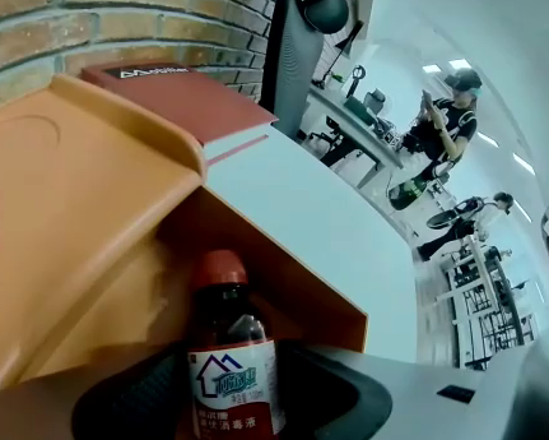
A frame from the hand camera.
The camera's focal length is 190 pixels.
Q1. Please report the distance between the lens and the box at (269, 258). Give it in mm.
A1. 103

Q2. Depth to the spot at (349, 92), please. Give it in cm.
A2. 210.1

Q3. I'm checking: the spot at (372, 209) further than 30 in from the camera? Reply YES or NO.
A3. NO

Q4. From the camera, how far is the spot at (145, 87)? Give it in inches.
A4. 7.0

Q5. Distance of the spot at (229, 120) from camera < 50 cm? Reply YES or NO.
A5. YES

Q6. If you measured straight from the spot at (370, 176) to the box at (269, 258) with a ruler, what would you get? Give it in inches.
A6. 52.6

